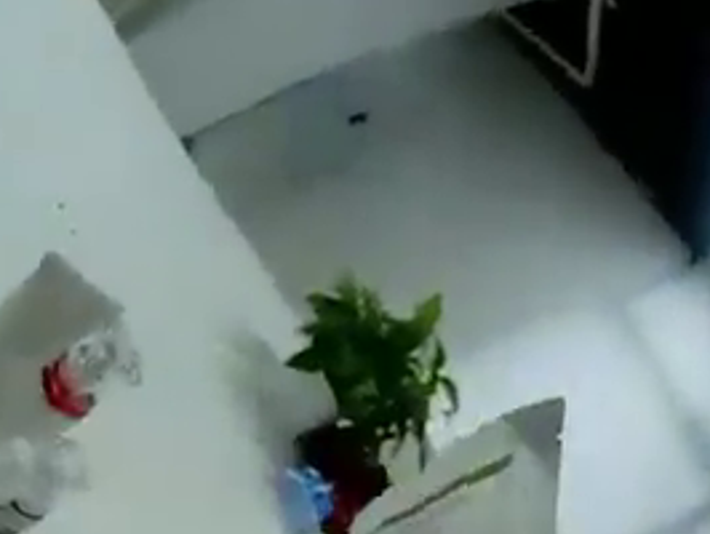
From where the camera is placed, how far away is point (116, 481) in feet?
1.55

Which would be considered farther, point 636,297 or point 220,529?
point 636,297

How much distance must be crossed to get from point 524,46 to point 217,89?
201.4 centimetres

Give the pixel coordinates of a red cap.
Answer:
[65, 383]

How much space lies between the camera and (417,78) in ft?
11.38

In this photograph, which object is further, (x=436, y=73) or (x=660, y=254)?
(x=436, y=73)

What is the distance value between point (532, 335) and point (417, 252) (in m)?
0.70

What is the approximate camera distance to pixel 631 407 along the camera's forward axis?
211.1 centimetres

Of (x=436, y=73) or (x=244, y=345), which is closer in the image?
(x=244, y=345)

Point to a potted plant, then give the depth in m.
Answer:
[377,367], 1.057 m

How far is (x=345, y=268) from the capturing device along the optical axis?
2809mm

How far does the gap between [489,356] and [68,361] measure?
7.425 feet

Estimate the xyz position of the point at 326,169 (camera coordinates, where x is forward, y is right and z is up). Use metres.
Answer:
(3.178, -0.175, 0.549)

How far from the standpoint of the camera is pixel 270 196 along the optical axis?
3179mm

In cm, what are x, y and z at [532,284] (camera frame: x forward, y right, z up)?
(252.9, 81.9, -7.3)

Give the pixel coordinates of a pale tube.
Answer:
(14,345)

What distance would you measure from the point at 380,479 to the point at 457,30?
342.9 centimetres

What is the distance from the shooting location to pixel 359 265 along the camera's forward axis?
2799 mm

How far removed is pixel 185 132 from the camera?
2945mm

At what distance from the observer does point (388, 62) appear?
3.62m
